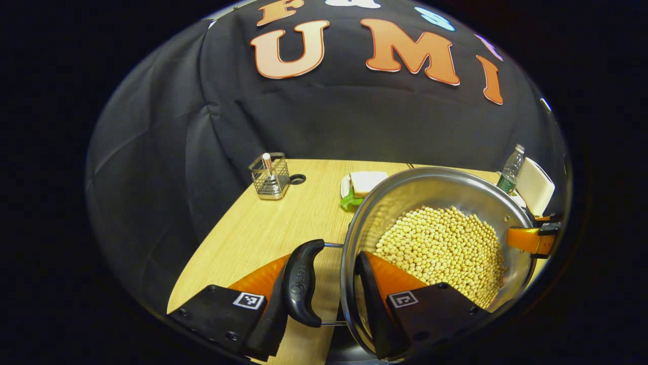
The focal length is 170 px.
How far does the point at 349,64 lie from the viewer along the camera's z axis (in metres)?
0.382

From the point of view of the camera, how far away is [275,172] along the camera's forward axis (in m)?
0.370

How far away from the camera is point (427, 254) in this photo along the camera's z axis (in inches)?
5.84

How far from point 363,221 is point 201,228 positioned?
723 millimetres

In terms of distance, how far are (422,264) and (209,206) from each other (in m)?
0.751

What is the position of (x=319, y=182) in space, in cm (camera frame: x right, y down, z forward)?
(-1.1, -0.5, 47.7)

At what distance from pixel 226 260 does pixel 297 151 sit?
536mm

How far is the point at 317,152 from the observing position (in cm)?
64.5

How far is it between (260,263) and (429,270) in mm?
269

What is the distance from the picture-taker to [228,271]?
22.2 centimetres

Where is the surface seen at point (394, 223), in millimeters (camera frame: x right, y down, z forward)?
(96, 60, 197)

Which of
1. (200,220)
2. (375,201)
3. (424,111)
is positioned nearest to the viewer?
(375,201)

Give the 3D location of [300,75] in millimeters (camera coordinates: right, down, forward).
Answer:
(-78, -423, 433)

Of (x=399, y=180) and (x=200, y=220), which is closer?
(x=399, y=180)

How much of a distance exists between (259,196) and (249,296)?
14.80 inches

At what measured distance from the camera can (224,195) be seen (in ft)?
2.111

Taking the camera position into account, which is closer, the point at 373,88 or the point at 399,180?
the point at 399,180

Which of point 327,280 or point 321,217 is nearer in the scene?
point 327,280

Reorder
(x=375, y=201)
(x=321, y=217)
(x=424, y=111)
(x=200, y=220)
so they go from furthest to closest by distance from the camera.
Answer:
(x=200, y=220), (x=424, y=111), (x=321, y=217), (x=375, y=201)

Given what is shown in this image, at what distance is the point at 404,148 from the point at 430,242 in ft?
1.575

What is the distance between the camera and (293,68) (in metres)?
0.410

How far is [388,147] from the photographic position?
0.559 metres

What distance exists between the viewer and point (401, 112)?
0.454 metres
